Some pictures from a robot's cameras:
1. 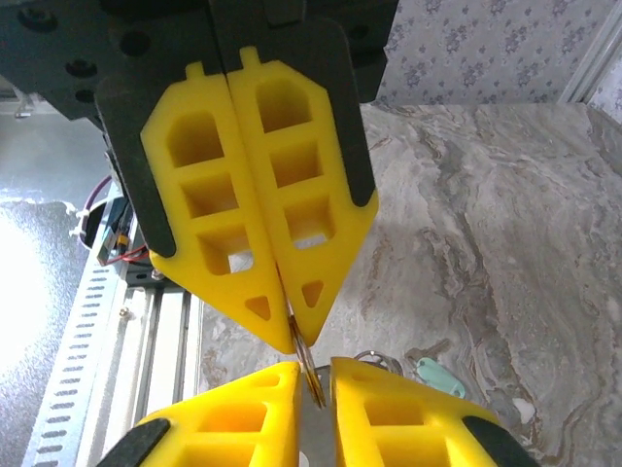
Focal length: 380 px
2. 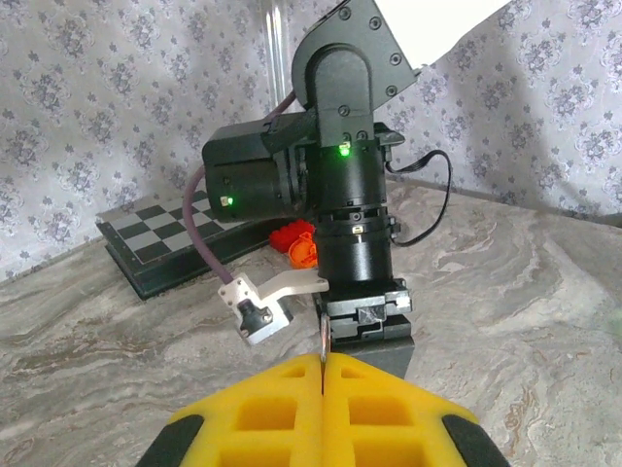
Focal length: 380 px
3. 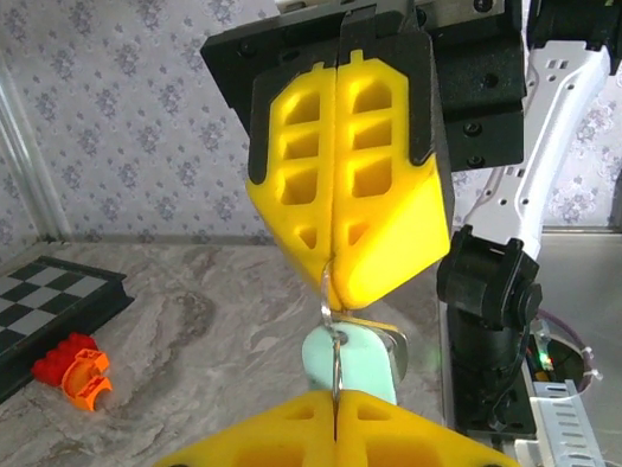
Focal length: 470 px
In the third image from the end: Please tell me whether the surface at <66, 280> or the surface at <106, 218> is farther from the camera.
The surface at <106, 218>
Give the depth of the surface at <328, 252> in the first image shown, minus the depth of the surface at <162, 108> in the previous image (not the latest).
-0.61 m
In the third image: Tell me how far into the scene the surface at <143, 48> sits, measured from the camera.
About 0.74 m
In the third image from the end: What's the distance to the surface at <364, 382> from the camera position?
About 0.08 m
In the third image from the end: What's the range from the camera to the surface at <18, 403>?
About 0.32 m
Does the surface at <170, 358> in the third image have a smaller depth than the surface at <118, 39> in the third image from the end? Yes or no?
No
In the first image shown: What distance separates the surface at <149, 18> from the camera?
About 0.08 m
